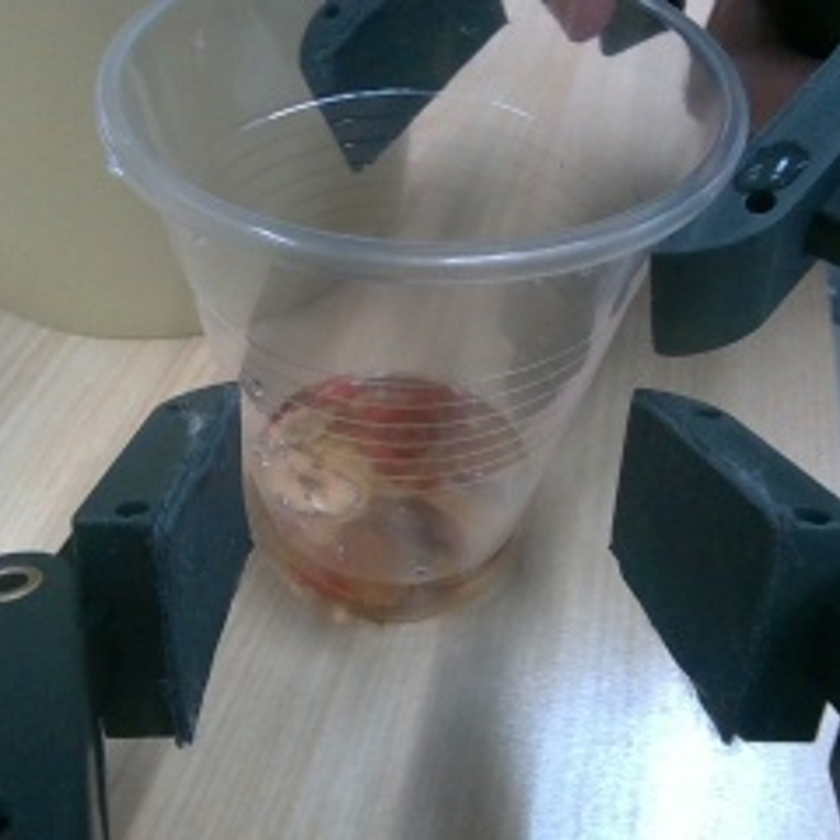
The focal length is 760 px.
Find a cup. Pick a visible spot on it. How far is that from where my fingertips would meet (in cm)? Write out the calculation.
Where the fingertips would meet: at (432, 464), depth ~ 11.2 cm
Cup: at (484, 201), depth ~ 12.6 cm
Ahead = object depth - fingertip depth = 12.6 - 11.2 = 1.4 cm
Right of the fingertips ~ 1.0 cm
Down from the fingertips ~ -4.3 cm
Straight-line distance = sqrt(ahead**2 + right**2 + down**2) = sqrt(1.4**2 + 1.0**2 + (-4.3)**2) = 4.6 cm
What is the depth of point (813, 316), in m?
0.193
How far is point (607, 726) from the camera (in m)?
0.130
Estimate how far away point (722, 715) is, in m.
0.079
